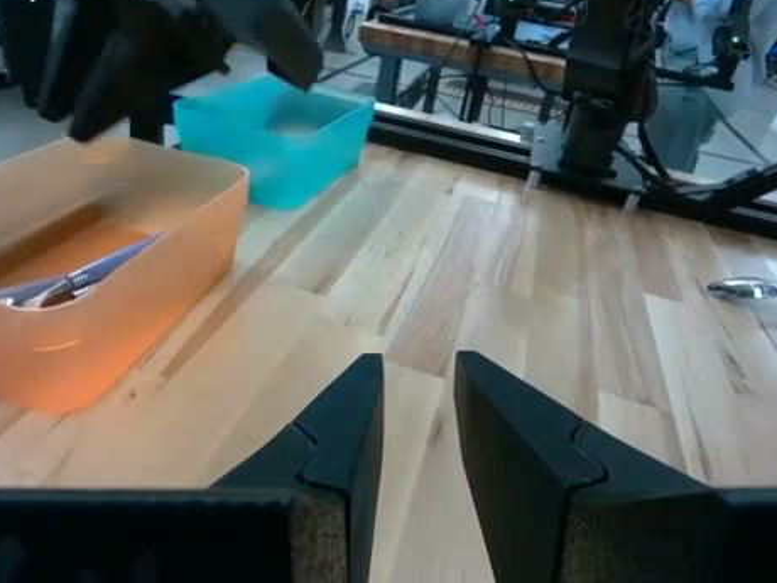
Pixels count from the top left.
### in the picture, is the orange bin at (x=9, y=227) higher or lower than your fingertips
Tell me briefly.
In the picture, the orange bin at (x=9, y=227) appears higher than the fingertips.

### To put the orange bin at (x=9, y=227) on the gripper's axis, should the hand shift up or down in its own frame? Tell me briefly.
It's down.

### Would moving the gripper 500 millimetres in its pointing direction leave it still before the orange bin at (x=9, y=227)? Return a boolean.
false

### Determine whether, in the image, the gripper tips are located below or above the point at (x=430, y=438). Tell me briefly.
The gripper tips appear above the point at (x=430, y=438) in the image.

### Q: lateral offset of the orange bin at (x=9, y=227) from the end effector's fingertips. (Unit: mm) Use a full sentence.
I need to move sideways to line up with the orange bin at (x=9, y=227), and the move is 235 millimetres to the left.

